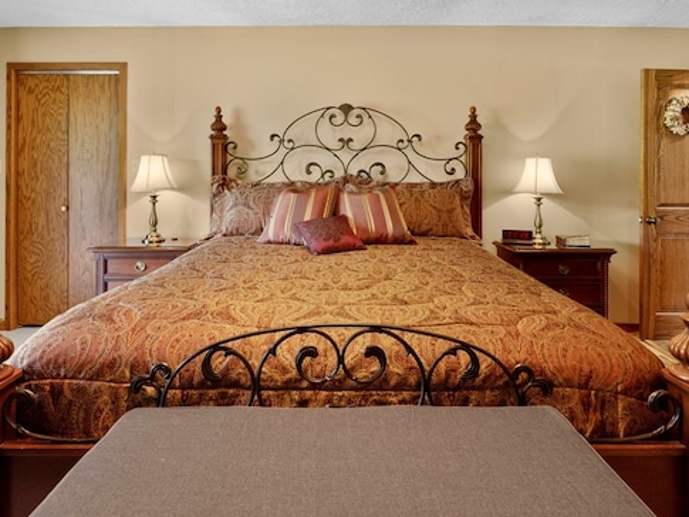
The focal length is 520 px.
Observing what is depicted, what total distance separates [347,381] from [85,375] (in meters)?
0.60

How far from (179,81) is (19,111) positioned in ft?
4.08

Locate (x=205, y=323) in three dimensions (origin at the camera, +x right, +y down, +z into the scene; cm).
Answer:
(-35, 16, 133)

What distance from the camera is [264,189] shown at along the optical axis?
131 inches

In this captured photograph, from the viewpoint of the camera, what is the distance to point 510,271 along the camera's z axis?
2088 mm

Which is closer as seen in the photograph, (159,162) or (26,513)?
(26,513)

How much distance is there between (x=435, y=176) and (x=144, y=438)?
3173 millimetres

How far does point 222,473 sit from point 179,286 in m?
0.97

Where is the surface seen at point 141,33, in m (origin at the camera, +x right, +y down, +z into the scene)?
(-1.49, -1.65, 3.79)

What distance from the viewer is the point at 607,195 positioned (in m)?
3.86

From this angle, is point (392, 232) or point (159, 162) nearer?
point (392, 232)

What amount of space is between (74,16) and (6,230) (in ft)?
5.39

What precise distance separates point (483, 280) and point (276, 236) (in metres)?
1.33

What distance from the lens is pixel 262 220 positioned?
3.19 metres

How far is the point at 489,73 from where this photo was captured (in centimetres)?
378

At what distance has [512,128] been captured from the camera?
381 centimetres

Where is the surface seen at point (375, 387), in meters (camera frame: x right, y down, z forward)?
(0.07, 0.30, 1.23)

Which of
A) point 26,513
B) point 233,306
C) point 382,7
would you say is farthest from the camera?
point 382,7

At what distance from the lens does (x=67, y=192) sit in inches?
155

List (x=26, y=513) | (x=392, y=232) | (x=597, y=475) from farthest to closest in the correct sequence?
(x=392, y=232) → (x=26, y=513) → (x=597, y=475)

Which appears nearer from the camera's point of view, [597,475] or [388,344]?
[597,475]

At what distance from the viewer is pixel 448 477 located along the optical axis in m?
0.85

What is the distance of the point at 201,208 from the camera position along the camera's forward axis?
386cm
